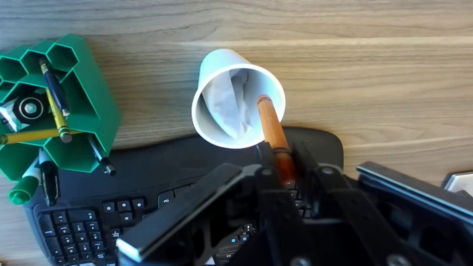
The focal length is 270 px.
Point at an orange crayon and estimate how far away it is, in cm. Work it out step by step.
Pixel: (271, 123)
Edge pixels: (266, 142), (285, 135)
Apparent span = √((285 - 266)² + (142 - 135)²) = 20 px
Physical span ≈ 1.4 cm
Depth = focal length · physical span / apparent span = 270 · 1.4 / 20 = 18.9 cm
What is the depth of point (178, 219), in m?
0.094
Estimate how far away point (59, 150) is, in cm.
28.3
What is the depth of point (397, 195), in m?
0.109
